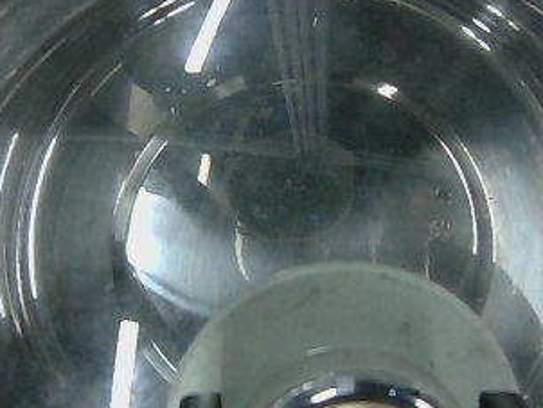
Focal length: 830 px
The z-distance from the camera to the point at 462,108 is two hundred fifty-one millimetres.
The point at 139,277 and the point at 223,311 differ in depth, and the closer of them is the point at 223,311.
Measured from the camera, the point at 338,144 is two hundred sixty-two millimetres away.
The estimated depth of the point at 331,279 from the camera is one hundred seventy-three millimetres.
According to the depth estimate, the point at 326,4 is two hundred twenty-four millimetres from the camera.
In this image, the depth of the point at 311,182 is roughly two hundred sixty-seven millimetres.
